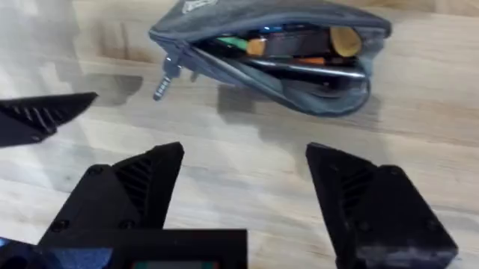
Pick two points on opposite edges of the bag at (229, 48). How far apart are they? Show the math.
Physical size ≈ 21.5 cm
Edge pixels: (153, 40), (371, 63)
Size in pixels = √((371 - 153)² + (63 - 40)²) = 219 px
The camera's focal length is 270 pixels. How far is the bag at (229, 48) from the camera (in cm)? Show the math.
Distance from the camera = focal length × physical size / size in pixels = 270 × 21.5 / 219 = 26.5 cm
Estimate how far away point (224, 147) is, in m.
0.374
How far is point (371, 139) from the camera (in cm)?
33.5
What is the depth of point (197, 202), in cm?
41.0
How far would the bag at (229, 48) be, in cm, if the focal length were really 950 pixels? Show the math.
Distance from the camera = focal length × physical size / size in pixels = 950 × 21.5 / 219 = 93.3 cm
